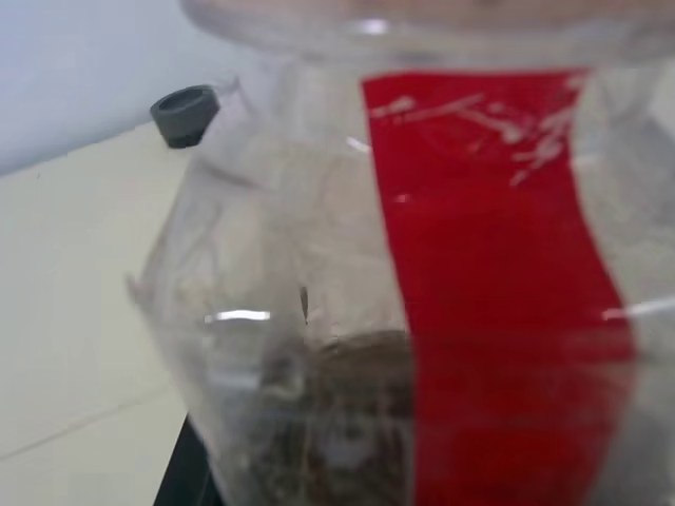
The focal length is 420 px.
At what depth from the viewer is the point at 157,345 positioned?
0.199 metres

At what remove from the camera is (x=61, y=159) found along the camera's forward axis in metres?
0.410

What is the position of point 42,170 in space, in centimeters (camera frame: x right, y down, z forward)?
(-29.2, -8.3, 40.4)

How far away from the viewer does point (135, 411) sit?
17.4 centimetres

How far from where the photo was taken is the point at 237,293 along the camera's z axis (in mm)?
212

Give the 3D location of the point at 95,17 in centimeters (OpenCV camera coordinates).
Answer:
(-22.5, -22.0, 37.9)

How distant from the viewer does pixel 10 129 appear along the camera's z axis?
0.395 m

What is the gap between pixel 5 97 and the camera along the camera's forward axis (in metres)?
0.381

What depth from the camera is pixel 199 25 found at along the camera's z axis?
388 mm

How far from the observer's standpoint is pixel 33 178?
393 millimetres

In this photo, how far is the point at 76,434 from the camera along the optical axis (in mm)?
173
